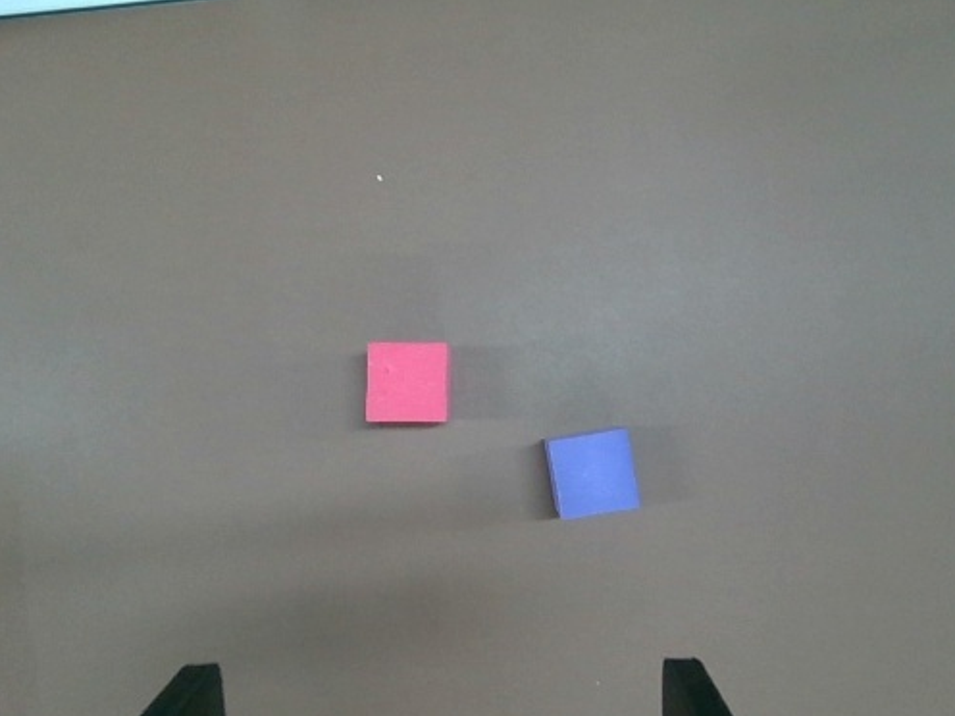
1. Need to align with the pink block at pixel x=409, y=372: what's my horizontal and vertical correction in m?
Left 0.048 m, then up 0.037 m.
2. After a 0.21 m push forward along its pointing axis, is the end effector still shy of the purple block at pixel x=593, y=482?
Yes.
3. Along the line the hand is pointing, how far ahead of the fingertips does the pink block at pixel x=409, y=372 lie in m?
0.397 m.
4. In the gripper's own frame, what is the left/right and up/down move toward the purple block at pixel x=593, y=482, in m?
Right 0.089 m, then down 0.044 m.
